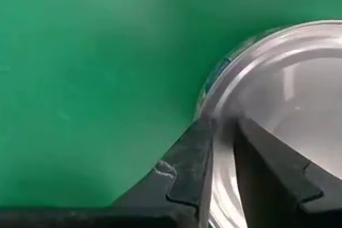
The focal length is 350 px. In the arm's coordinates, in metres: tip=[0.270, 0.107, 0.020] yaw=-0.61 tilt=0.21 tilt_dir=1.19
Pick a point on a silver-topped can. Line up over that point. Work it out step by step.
Silver-topped can: at (336, 132)
Where the gripper would land: (225, 111)
Offset right in the image: about 0.041 m
Offset up in the image: about -0.005 m
Image right, in the arm's axes = (cos(yaw), sin(yaw)) = (cos(-0.61), sin(-0.61)) = (0.820, -0.573)
Image up, in the arm's axes = (-sin(yaw), cos(yaw)) = (0.573, 0.820)
Move = offset right * image right + offset up * image up = 0.041 * (0.820, -0.573) + (-0.005) * (0.573, 0.820) = (0.031, -0.028) m
New position = tip + move = (0.270, 0.107) + (0.031, -0.028) = (0.301, 0.079) m
Distance to move = sqrt(0.031^2 + (-0.028)^2) = 0.042 m
Lined up to begin with (within 0.02 m)? 0.042 >= 0.02, so no
